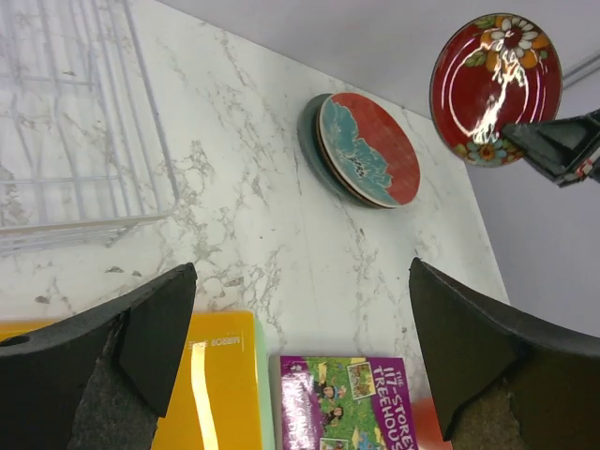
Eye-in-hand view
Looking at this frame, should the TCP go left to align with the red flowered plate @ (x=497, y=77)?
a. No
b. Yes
a. No

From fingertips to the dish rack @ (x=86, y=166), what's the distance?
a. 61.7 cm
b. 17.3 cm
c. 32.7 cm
c. 32.7 cm

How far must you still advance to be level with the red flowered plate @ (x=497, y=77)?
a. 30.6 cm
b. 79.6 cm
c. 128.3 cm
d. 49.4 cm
a. 30.6 cm

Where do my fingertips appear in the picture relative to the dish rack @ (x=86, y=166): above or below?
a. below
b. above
a. below

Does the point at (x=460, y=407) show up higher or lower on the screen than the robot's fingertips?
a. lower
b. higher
a. lower

